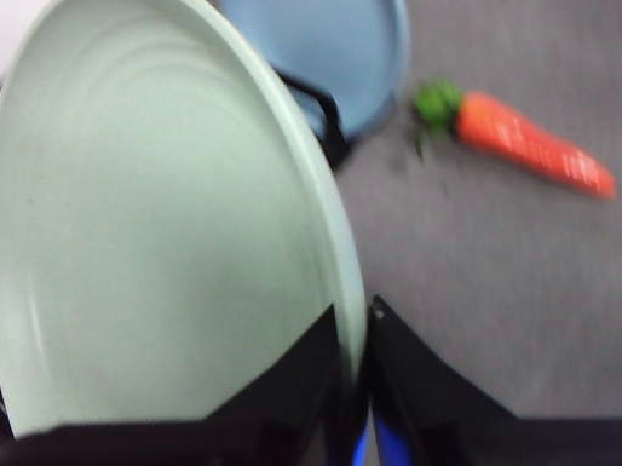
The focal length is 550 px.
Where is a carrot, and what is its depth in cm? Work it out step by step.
Pixel: (483, 124)
Edge pixels: (415, 97), (607, 170)
Size in the image = √((607 - 415)² + (170 - 97)²) = 205 px
True size ≈ 18.8 cm
Distance = focal length × true size / size in the image = 550 × 18.8 / 205 = 50.4 cm
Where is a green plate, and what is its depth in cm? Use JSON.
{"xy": [168, 239], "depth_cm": 17.5}
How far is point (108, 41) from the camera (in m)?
0.174
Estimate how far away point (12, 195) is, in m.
0.216
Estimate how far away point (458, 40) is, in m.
0.591
